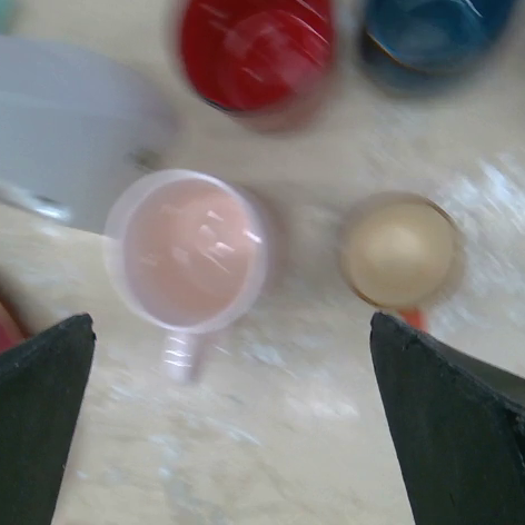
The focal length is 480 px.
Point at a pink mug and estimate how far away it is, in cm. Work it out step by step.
Position in the image: (189, 233)
Opposite edges: (114, 206), (244, 312)
Size in pixels = √((244 − 114)² + (312 − 206)²) = 168 px
Actual size ≈ 9.7 cm
Distance = focal length × actual size / size in pixels = 480 × 9.7 / 168 = 27.7 cm
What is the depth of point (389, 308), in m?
0.276
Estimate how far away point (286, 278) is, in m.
0.341
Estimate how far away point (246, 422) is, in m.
0.357
